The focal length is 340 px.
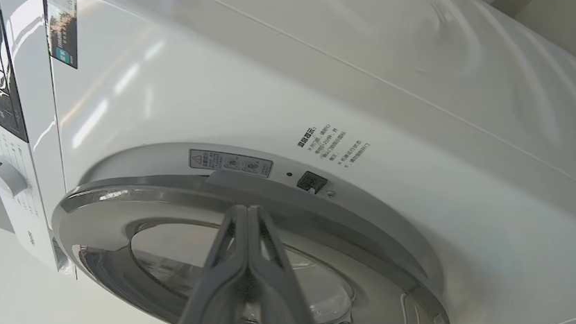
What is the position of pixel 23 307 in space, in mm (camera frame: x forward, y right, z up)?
(1379, -1181, -661)

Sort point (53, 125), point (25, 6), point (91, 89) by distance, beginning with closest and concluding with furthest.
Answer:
point (25, 6) → point (91, 89) → point (53, 125)

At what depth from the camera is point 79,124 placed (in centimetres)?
28.4

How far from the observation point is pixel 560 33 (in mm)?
725

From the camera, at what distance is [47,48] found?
0.767ft

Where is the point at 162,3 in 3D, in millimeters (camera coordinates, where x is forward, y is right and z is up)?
(220, -84, 106)

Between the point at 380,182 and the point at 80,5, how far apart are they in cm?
24.6

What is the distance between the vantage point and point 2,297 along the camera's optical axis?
1.364 m

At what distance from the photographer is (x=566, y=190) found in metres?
0.308

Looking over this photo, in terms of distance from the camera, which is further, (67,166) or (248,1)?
(67,166)

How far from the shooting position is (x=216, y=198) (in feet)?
0.860

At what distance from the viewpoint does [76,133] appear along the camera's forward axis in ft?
0.964

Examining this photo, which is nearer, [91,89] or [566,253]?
[91,89]

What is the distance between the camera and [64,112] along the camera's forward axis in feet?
0.909

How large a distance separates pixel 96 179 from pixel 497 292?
40.7 centimetres

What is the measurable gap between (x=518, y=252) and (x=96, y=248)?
1.425ft

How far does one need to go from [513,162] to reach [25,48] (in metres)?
0.394

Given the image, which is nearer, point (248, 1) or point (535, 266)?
point (248, 1)

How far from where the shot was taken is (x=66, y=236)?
0.349 meters

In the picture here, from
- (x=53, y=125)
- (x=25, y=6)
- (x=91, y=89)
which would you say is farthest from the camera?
(x=53, y=125)

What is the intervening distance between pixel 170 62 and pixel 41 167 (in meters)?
0.236

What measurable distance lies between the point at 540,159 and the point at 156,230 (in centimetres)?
37.4

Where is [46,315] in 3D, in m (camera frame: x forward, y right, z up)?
(1.378, -1.063, -0.685)
